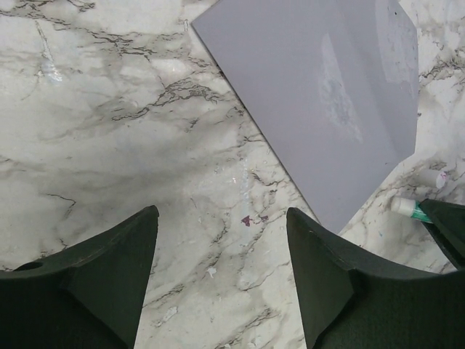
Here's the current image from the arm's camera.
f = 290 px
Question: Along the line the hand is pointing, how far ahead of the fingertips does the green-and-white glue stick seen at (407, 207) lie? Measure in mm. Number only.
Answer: 90

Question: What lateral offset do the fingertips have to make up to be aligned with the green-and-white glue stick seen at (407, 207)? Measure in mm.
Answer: 194 to the right

